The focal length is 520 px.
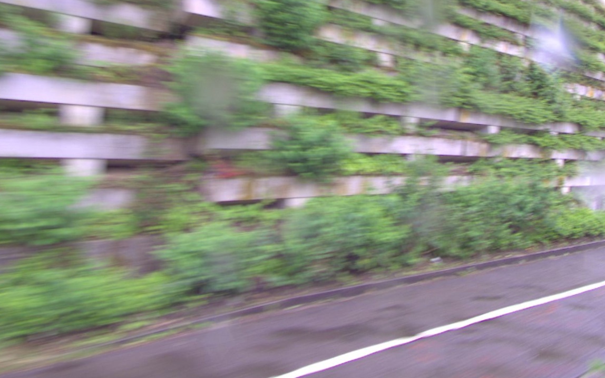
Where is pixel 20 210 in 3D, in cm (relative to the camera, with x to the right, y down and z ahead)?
(-233, 17, 455)

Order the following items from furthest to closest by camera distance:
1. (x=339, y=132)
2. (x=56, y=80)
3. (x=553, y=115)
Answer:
(x=553, y=115)
(x=339, y=132)
(x=56, y=80)

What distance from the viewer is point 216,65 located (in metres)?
5.86

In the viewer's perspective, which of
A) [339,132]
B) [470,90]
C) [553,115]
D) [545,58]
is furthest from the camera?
[545,58]

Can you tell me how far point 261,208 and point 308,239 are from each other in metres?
1.11

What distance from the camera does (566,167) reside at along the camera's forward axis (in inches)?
418

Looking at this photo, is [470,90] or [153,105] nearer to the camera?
[153,105]

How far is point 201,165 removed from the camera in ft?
20.8

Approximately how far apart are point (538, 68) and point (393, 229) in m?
7.14

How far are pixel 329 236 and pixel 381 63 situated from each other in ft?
12.5

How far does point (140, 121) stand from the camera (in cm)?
654

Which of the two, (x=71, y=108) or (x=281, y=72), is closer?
(x=71, y=108)

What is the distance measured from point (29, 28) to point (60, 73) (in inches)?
19.9

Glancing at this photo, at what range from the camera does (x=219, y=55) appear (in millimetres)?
6081

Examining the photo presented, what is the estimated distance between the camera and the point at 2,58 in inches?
215

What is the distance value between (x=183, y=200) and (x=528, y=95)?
27.8ft

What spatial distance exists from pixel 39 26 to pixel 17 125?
1.33 meters

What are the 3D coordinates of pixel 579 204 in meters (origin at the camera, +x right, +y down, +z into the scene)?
(5.99, 0.32, 10.90)

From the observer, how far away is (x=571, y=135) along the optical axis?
11.4 meters

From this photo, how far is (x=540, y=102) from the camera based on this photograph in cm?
1057

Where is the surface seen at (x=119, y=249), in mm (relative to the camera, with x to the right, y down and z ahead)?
(-1750, 552, 5207)

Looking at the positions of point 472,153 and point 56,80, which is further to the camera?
point 472,153

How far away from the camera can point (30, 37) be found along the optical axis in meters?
5.76
